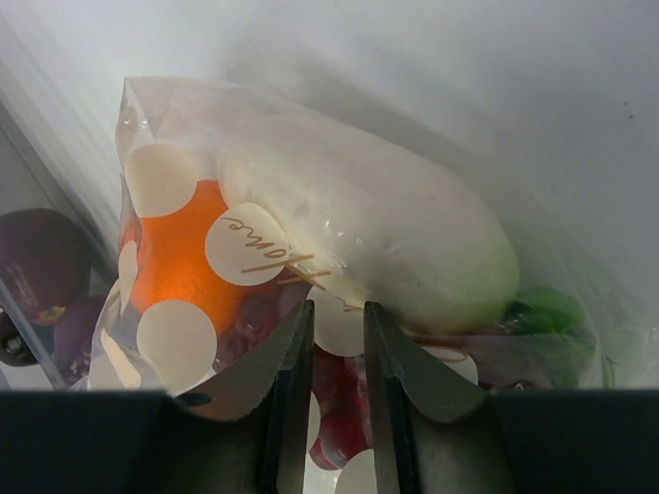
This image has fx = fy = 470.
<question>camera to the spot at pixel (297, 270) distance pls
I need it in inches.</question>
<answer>Roughly 5.8 inches.</answer>
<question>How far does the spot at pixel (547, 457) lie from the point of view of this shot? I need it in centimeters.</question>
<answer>Roughly 3.2 centimeters from the viewpoint.</answer>
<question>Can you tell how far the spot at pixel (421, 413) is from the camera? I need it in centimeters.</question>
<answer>That's 6.2 centimeters.</answer>
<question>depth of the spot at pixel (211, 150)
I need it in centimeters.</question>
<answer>17.0 centimeters or so.</answer>
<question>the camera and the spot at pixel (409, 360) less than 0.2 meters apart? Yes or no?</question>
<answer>yes</answer>
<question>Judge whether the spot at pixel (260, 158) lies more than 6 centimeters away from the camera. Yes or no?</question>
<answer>yes</answer>
